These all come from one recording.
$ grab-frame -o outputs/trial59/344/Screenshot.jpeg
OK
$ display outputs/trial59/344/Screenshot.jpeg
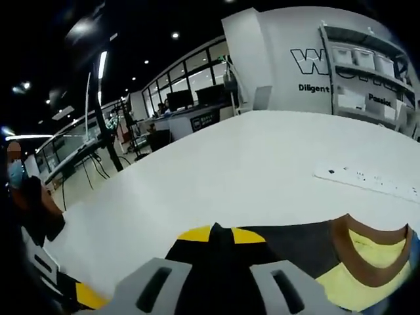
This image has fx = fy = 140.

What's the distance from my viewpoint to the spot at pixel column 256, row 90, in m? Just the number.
1.82
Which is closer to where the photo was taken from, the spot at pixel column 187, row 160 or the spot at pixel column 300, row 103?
spot at pixel column 187, row 160
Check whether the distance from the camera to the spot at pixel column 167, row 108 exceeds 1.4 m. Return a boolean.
True
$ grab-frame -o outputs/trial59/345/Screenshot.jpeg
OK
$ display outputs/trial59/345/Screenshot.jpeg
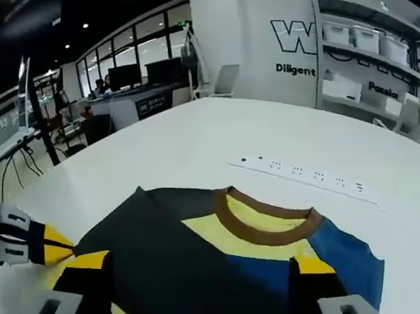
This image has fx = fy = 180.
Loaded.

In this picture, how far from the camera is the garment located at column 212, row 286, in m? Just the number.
0.13
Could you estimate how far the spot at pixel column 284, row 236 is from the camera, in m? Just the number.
0.18
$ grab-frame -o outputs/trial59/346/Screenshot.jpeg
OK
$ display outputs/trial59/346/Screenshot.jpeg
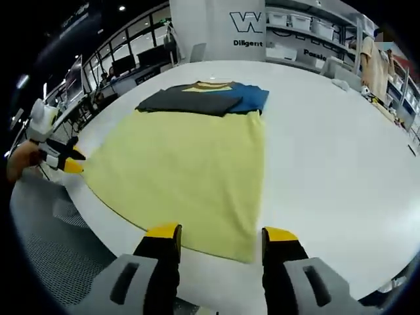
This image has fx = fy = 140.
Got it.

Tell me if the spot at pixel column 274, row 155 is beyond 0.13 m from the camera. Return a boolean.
True
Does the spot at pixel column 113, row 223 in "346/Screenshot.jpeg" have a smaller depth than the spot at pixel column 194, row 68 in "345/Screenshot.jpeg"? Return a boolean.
True
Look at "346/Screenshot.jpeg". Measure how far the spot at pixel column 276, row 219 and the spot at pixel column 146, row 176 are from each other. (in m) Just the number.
0.17
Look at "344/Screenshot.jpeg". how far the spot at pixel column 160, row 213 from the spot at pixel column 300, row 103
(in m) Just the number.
2.40
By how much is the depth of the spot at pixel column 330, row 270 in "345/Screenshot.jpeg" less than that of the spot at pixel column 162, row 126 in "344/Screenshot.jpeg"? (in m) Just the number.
2.20
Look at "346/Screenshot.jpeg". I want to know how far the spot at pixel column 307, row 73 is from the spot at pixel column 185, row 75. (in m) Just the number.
0.74
